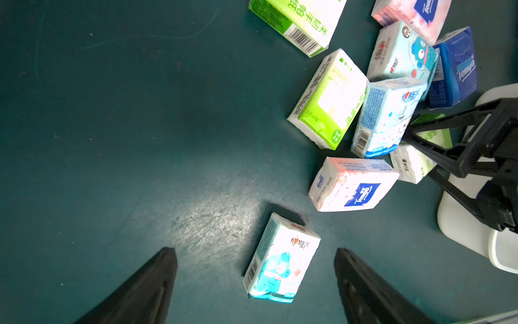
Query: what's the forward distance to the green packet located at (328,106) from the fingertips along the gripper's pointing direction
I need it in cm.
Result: roughly 10.3 centimeters
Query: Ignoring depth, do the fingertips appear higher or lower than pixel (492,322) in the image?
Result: higher
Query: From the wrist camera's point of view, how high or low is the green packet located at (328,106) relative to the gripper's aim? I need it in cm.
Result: 5.3 centimeters up
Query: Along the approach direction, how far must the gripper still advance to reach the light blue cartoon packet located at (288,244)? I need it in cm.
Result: roughly 5.6 centimeters
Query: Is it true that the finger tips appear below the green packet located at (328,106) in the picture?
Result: yes
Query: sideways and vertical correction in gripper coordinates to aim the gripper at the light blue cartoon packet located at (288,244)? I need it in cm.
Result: 3.0 centimeters to the right and 5.8 centimeters down
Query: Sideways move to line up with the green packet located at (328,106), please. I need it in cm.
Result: 6.4 centimeters to the right
